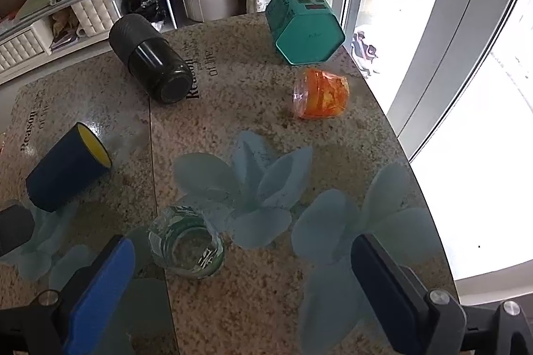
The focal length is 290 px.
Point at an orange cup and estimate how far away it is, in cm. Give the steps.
Pixel: (319, 94)
Opposite edges: (320, 70), (320, 118)
Size in the image = 118 − 70 = 48 px
True size ≈ 5.8 cm
Distance from the camera = focal length × true size ÷ size in the image = 290 × 5.8 ÷ 48 = 35.0 cm
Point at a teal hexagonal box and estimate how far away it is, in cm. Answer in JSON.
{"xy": [303, 26], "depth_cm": 36.0}
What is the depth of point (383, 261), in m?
0.085
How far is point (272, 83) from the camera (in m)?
0.410
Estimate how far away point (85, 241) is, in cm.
31.6
